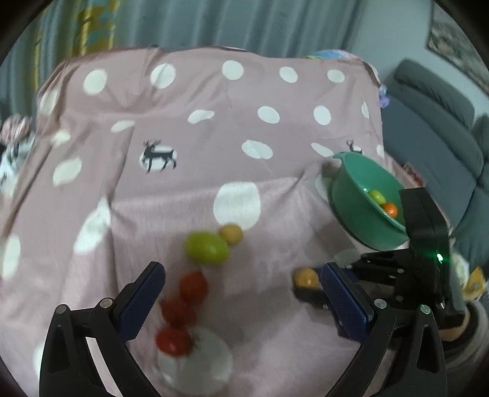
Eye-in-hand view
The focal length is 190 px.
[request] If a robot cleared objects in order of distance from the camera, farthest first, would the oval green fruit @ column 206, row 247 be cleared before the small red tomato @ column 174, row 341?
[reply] yes
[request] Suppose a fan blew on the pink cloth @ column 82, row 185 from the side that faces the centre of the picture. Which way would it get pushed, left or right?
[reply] left
